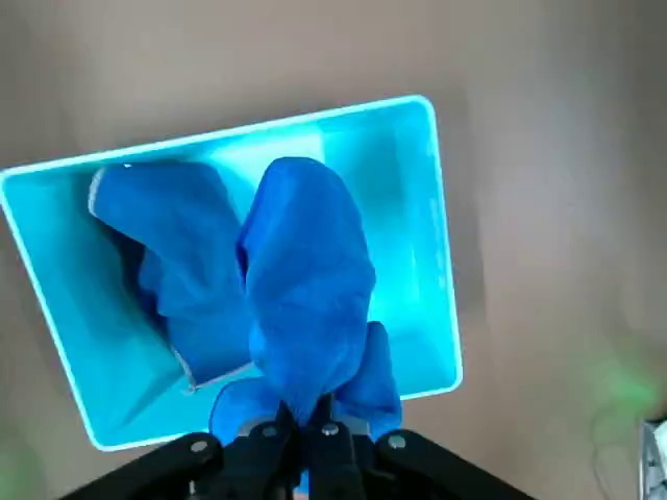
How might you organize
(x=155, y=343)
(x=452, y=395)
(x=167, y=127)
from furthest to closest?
(x=452, y=395), (x=155, y=343), (x=167, y=127)

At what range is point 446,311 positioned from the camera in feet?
1.072

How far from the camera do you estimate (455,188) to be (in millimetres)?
400

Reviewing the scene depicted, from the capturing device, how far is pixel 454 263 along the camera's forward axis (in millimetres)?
418

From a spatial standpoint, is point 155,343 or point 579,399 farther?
point 579,399

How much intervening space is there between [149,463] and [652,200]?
500 millimetres

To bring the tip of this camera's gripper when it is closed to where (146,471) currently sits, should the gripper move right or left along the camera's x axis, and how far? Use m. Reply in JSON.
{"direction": "left", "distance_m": 0.035}

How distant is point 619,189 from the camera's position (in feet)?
1.342

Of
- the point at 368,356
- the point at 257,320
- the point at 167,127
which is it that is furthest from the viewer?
the point at 167,127

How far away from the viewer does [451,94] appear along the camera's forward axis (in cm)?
38.0

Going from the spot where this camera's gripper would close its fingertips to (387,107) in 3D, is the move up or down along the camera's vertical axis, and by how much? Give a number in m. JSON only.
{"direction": "up", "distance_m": 0.158}

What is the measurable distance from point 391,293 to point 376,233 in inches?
2.56

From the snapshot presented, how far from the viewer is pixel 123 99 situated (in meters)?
0.367

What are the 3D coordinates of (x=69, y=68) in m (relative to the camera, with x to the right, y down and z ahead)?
(-0.238, -0.165, 0.358)

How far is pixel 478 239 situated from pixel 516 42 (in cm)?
18.8

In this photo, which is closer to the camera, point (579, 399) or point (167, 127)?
point (167, 127)

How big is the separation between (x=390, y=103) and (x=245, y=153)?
0.517 feet

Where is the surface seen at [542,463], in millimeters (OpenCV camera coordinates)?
(250, 254, 481)

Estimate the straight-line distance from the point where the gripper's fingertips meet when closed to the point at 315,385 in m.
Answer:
0.025

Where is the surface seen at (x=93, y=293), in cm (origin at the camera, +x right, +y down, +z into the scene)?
(-20.5, 3.5, 34.0)

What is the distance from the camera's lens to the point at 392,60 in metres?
0.371

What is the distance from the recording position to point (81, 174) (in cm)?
34.2

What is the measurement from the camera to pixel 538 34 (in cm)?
37.2

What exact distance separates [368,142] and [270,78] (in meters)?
0.107

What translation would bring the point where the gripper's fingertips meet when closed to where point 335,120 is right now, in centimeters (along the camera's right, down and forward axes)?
(0.9, -15.5, 15.1)

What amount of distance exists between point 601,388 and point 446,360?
246 millimetres

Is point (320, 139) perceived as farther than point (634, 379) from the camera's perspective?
No
